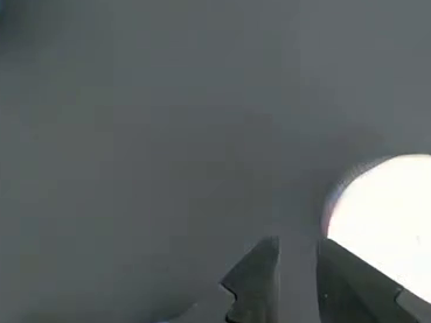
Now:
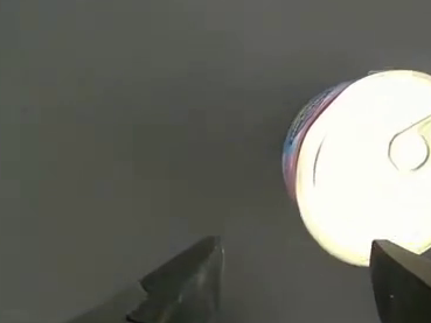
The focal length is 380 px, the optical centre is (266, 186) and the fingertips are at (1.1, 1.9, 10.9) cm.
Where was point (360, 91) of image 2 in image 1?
[398, 169]
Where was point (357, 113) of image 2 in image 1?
[391, 185]
